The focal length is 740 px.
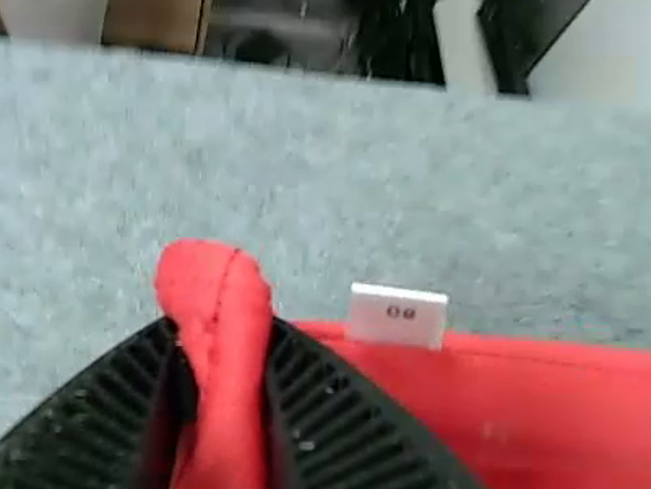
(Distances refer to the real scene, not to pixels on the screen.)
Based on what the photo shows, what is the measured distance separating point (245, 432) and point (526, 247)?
0.356 metres

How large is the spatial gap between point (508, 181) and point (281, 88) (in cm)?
15.4

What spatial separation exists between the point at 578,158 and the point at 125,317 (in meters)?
0.298

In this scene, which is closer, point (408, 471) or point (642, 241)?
point (408, 471)

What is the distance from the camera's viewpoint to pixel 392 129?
47.1 cm

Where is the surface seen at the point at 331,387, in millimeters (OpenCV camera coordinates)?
(1, 21, 110)

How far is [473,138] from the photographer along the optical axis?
1.568ft

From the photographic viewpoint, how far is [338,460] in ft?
0.313

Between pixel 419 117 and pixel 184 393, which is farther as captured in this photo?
pixel 419 117

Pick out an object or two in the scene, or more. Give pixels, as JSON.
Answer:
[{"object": "red shirt", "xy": [565, 439]}, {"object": "small white label", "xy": [398, 314]}]

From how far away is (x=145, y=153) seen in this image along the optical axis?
0.435m

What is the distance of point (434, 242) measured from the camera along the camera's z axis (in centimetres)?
43.7

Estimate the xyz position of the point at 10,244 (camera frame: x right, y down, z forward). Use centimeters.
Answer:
(-17.3, 0.0, 39.4)

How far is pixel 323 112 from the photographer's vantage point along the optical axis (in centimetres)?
47.0

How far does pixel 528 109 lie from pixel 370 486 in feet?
1.448

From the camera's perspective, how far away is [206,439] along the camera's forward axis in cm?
11.6

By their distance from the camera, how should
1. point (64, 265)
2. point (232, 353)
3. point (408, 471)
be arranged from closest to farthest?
point (408, 471) < point (232, 353) < point (64, 265)

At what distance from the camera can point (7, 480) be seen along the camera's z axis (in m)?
0.087
